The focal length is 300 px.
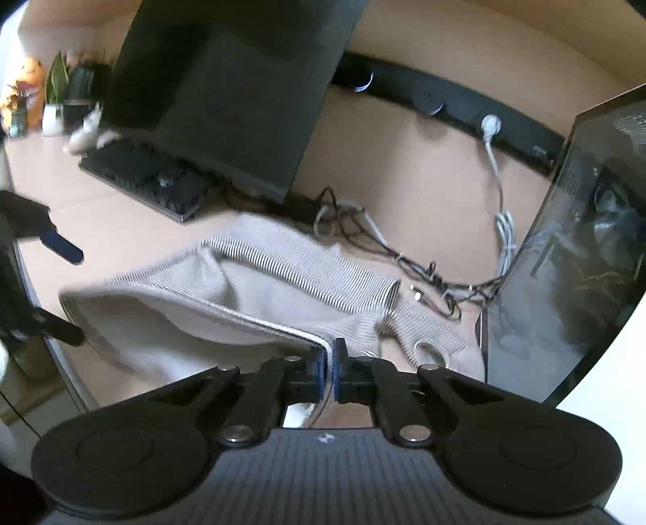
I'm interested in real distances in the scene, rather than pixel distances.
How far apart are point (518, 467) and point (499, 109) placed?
567 millimetres

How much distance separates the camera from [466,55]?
0.405 metres

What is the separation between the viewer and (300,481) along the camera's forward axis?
0.143 ft

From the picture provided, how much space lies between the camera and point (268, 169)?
1.454 feet

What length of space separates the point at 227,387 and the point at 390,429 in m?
0.047

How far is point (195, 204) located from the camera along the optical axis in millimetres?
496

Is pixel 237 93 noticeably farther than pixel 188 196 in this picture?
No

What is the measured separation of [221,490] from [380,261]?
1.916 feet

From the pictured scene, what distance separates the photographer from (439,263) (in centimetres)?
57.5

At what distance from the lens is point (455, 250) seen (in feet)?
1.810

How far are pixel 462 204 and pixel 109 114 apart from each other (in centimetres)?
91.8

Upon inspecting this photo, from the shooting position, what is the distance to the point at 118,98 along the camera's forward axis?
0.552 meters

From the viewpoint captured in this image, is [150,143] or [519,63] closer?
[519,63]

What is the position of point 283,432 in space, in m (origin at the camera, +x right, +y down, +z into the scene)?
(-0.010, 0.033, 0.058)

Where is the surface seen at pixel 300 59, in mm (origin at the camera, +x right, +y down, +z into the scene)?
(-42, -323, 364)

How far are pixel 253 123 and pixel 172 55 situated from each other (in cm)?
31.5

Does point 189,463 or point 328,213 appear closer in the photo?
point 189,463

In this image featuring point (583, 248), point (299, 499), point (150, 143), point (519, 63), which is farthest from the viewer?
point (150, 143)

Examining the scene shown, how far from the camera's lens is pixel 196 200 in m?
0.502

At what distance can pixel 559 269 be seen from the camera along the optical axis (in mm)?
286

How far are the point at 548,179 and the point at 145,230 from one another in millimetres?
711

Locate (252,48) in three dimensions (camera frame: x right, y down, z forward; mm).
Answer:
(-127, -380, 387)

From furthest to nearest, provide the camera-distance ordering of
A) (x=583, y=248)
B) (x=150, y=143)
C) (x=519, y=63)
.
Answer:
(x=150, y=143) → (x=519, y=63) → (x=583, y=248)
